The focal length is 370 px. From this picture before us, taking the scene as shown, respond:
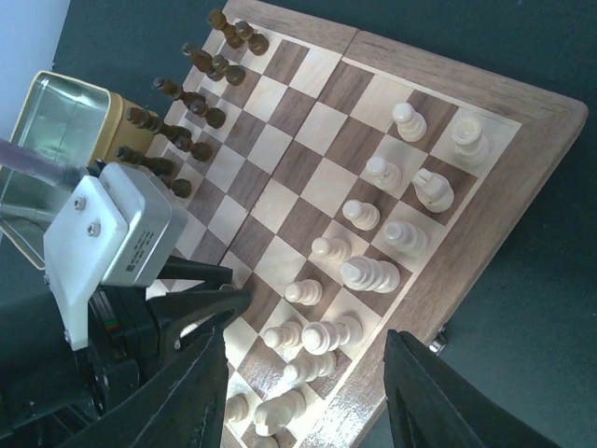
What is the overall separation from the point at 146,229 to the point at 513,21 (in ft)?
0.786

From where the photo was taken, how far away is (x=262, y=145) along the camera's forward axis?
26.8 centimetres

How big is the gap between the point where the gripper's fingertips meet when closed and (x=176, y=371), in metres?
0.037

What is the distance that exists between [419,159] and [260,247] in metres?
0.118

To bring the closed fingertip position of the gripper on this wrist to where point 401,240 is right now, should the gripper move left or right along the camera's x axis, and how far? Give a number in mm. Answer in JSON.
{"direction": "right", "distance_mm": 46}

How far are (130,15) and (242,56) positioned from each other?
0.251 meters

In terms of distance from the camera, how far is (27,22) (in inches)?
22.05

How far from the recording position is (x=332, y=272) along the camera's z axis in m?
0.225

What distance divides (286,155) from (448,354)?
0.528ft

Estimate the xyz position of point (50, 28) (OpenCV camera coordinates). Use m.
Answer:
(-0.395, -0.318, 0.584)

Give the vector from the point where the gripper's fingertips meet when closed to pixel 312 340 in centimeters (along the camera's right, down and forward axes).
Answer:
(0.5, 2.1, 7.7)

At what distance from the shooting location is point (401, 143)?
215 millimetres

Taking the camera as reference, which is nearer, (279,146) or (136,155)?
(279,146)

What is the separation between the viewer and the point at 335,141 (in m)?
0.238

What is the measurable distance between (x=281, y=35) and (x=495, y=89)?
6.41 inches

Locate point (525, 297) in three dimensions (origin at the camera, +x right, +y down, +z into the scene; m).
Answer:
(0.123, 0.038, 0.192)

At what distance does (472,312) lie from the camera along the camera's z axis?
20.3 cm

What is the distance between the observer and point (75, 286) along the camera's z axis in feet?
0.477

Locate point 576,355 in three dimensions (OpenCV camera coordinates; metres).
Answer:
(0.139, 0.064, 0.178)

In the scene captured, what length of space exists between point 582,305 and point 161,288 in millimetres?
278

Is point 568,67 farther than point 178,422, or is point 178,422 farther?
point 568,67

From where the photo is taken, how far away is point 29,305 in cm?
16.8

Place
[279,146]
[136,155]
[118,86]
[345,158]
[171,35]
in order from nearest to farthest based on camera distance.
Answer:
1. [345,158]
2. [279,146]
3. [136,155]
4. [171,35]
5. [118,86]

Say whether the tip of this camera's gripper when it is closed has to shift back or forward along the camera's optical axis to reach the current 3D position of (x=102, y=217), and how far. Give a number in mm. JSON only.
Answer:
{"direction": "forward", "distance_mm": 46}

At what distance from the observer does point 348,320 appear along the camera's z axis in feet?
0.686

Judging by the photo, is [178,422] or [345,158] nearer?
[178,422]

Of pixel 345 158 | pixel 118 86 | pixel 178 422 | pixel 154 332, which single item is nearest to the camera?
pixel 178 422
